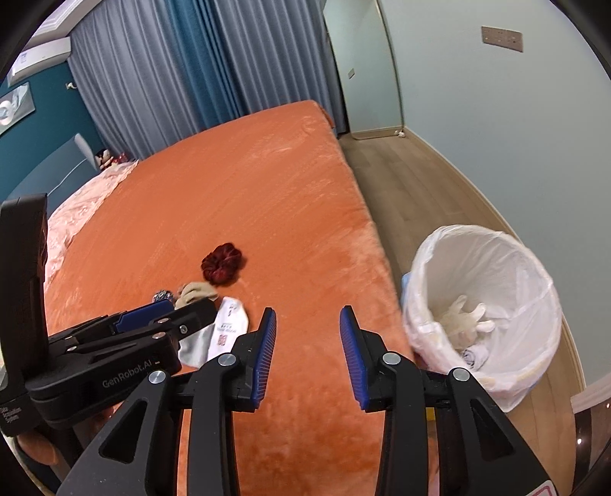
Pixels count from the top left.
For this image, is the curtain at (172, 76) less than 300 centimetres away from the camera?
Yes

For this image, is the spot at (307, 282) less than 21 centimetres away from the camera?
No

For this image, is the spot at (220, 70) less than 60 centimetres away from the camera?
No

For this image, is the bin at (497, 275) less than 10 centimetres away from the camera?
No

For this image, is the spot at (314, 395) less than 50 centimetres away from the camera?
Yes

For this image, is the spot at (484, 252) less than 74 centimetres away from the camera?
Yes

